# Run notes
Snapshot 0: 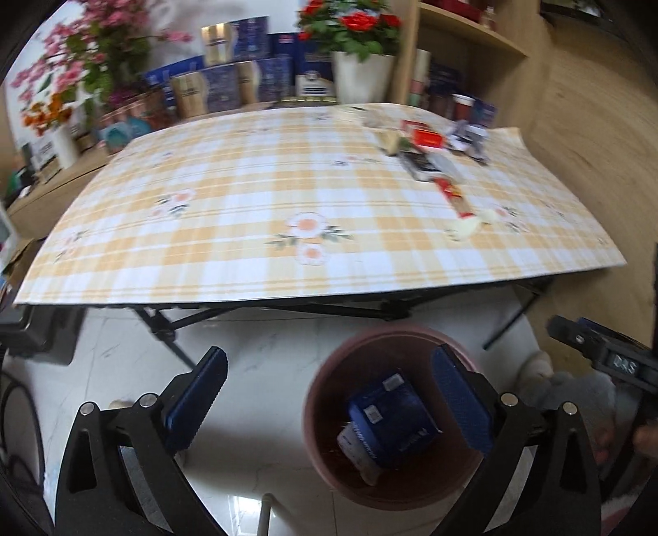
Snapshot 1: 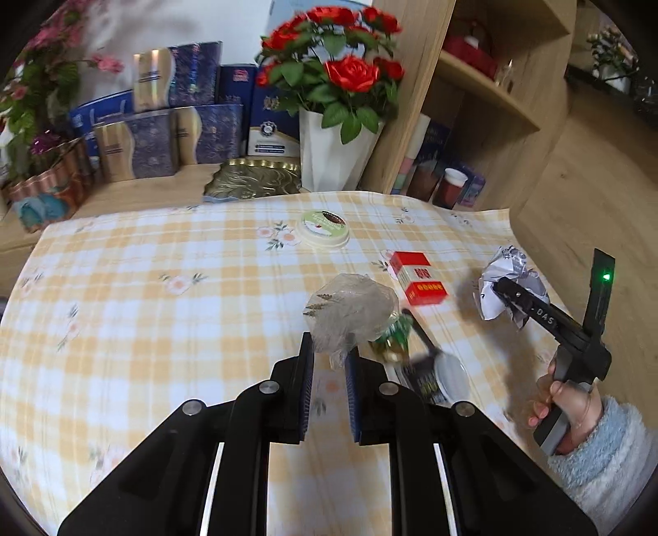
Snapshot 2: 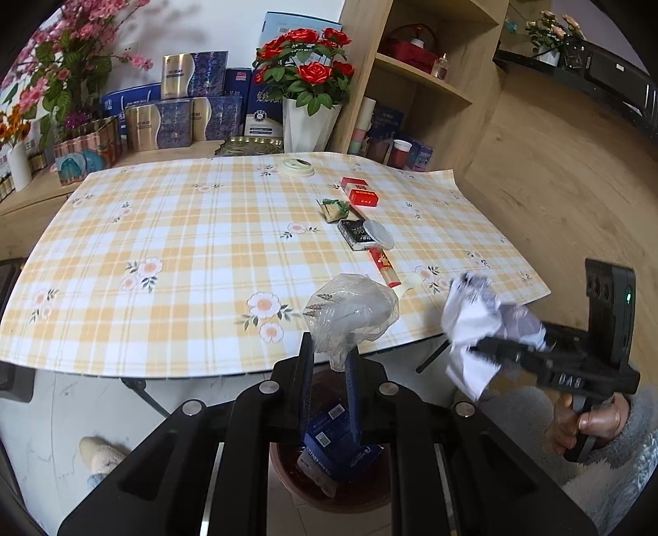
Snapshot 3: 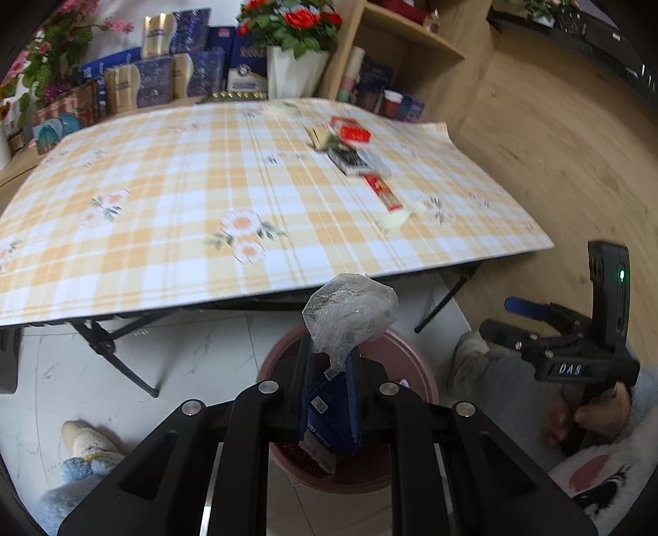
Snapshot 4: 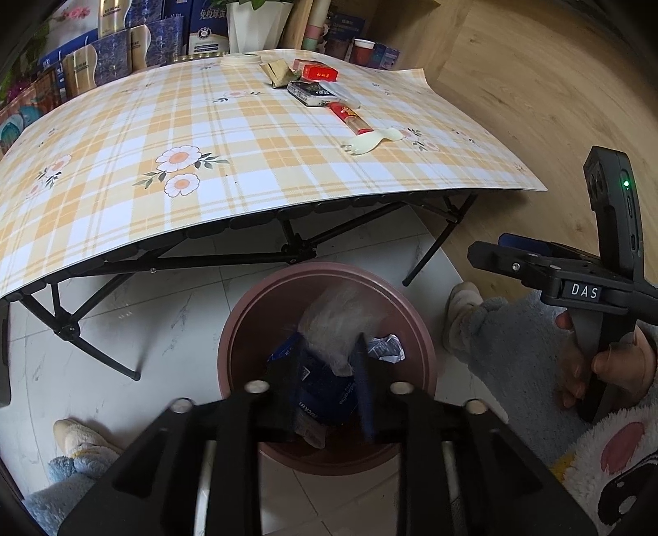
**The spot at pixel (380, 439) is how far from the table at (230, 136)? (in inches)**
9.3 inches

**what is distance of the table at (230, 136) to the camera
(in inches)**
7.5 inches

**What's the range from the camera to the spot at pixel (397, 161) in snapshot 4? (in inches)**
9.1 inches

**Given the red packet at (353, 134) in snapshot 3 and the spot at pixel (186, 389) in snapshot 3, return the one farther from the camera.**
the spot at pixel (186, 389) in snapshot 3

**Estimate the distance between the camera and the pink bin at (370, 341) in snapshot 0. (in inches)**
13.5 inches

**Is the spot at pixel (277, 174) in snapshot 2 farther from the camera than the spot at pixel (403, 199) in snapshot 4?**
yes

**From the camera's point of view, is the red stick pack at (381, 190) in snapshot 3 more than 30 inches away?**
no

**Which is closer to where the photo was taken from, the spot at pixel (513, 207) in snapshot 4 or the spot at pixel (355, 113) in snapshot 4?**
the spot at pixel (355, 113) in snapshot 4

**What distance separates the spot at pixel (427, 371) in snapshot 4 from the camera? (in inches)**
11.2 inches

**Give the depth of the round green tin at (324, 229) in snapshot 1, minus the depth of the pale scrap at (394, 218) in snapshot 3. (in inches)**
3.5 inches

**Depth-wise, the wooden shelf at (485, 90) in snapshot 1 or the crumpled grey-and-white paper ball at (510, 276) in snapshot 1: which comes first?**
the crumpled grey-and-white paper ball

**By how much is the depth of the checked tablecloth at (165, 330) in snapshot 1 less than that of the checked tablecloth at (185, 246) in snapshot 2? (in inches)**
3.7 inches

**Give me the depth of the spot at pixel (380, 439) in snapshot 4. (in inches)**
2.4 inches

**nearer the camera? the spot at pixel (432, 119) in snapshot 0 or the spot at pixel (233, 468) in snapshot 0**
the spot at pixel (233, 468) in snapshot 0

